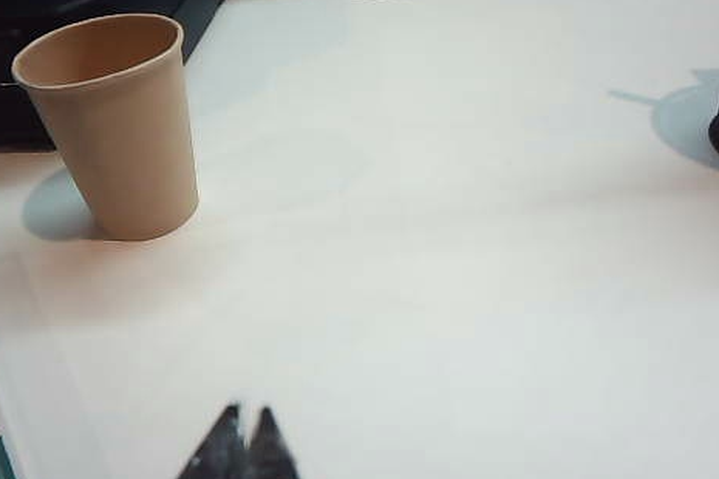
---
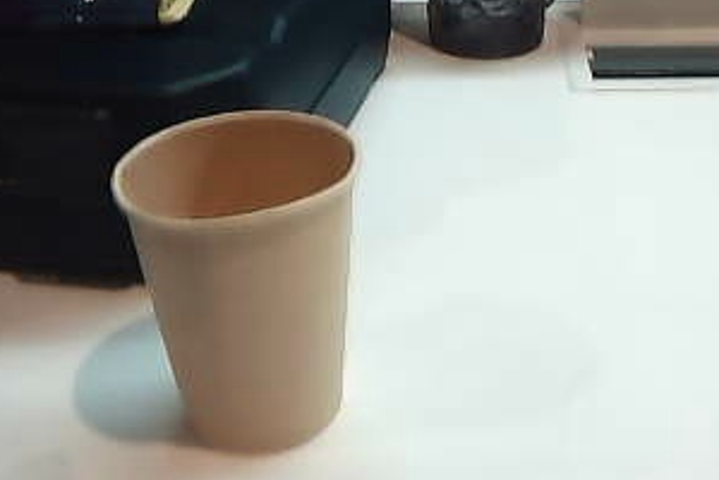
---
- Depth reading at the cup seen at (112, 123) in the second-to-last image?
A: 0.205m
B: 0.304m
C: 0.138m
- B
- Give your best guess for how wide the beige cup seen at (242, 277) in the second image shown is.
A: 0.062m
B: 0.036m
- A
